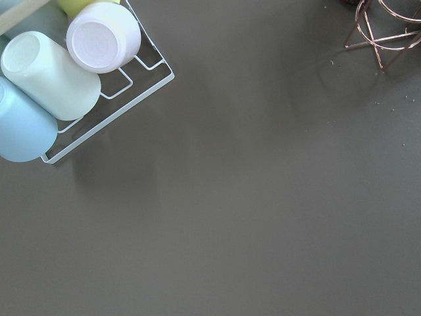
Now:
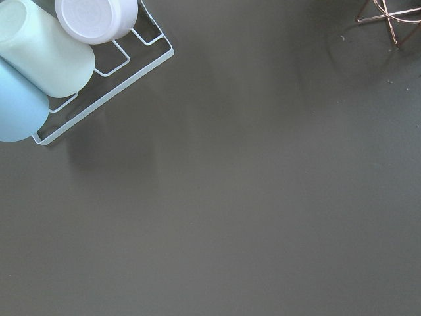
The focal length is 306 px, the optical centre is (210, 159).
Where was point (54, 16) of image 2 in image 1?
[65, 47]
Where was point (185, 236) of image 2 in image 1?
[184, 250]
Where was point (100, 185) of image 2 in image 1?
[104, 201]
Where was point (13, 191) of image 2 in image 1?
[21, 208]
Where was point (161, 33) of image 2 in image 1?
[162, 58]
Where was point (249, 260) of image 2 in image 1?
[246, 273]
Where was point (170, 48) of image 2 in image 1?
[171, 72]
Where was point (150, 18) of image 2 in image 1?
[152, 44]
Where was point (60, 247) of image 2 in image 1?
[65, 261]
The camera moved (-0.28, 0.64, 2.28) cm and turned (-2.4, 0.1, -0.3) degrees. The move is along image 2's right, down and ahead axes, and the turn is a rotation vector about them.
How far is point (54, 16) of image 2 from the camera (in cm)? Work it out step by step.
Same point in image 1: (65, 47)
Lens distortion: small
Corrected for the turn = (65, 47) rotated by (2.4, -0.1, 0.3) degrees = (63, 31)
Disparity in y = 31 − 16 = 15 px
Pixels from centre = 31 − 159 = -128 px
Depth = (focal length × move down − pixels from centre × move ahead) / disparity = (306 × 0.64 − (-128) × 2.28) / 15 = (195.84 − (-291.84)) / 15 = 487.68 / 15 = 32.5 cm
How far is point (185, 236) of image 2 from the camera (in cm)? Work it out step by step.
Same point in image 1: (184, 250)
Lens distortion: small
Corrected for the turn = (184, 250) rotated by (2.4, -0.1, 0.3) degrees = (183, 236)
Disparity in x = 183 − 185 = -2 px, too small to triangulate
Depth ≈ 39.6 cm
